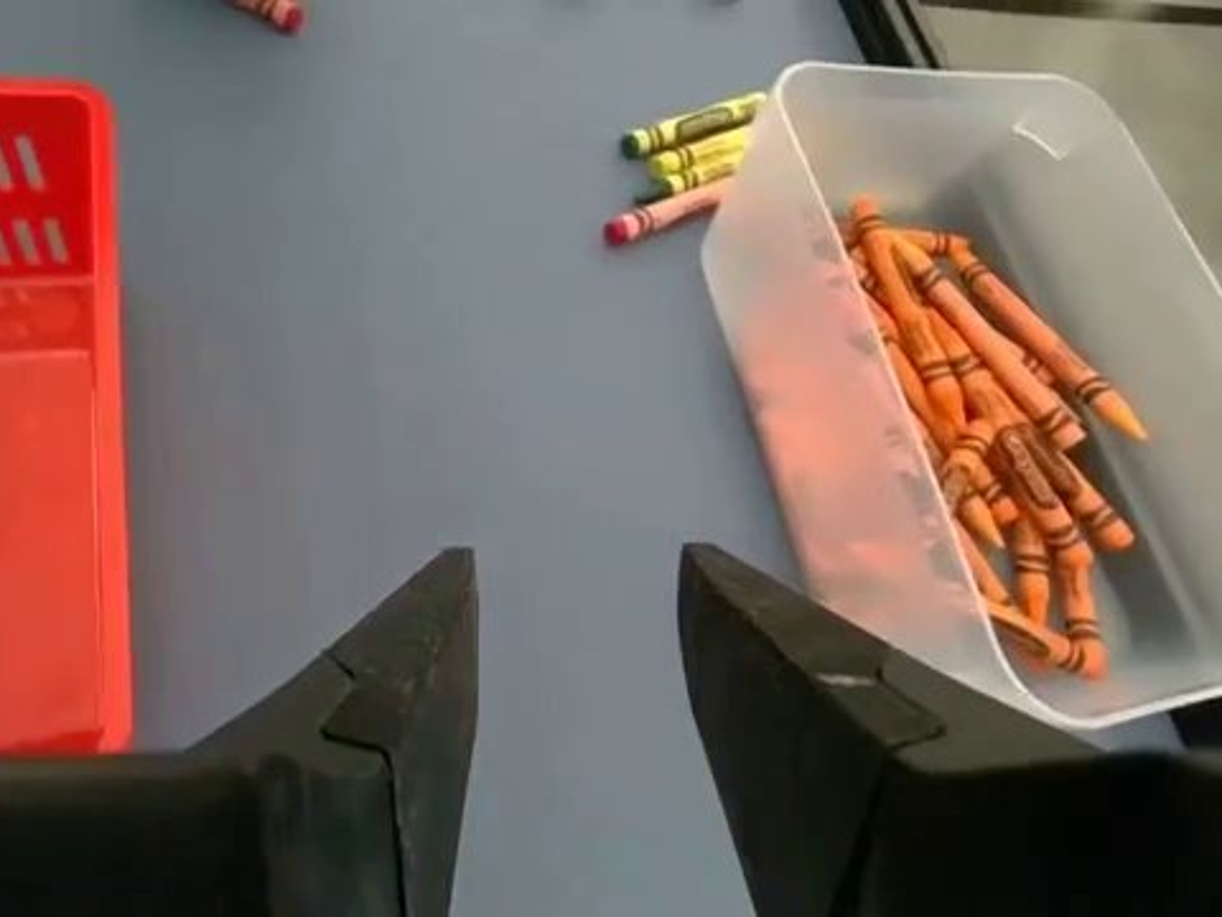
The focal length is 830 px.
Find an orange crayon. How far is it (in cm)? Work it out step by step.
Position in the image: (1039, 340)
Opposite edges: (952, 254), (1142, 439)
Span in the image = sqrt((1142 - 952)^2 + (439 - 254)^2) = 265 px
Physical span ≈ 9.1 cm
Distance from the camera = focal length * physical span / span in the image = 830 * 9.1 / 265 = 28.5 cm
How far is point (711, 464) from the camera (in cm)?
25.2
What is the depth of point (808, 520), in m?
0.24
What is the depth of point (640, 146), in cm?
29.1
